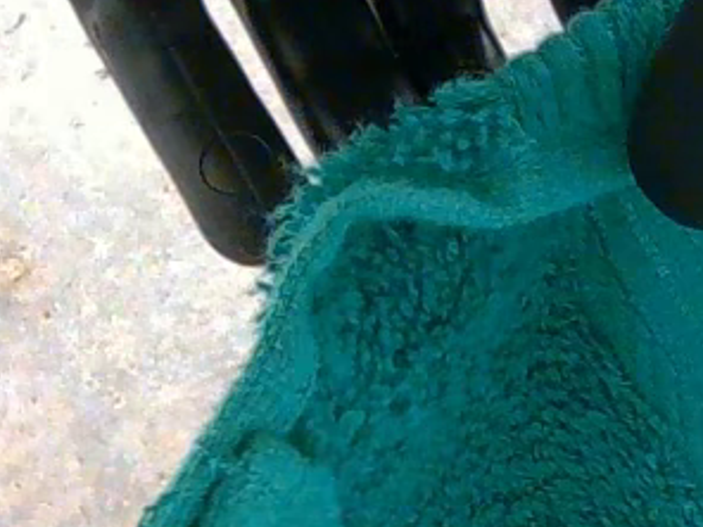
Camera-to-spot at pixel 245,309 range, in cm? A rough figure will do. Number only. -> 63
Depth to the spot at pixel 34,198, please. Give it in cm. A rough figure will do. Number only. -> 62
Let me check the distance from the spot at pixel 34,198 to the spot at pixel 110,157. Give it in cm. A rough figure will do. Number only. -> 5
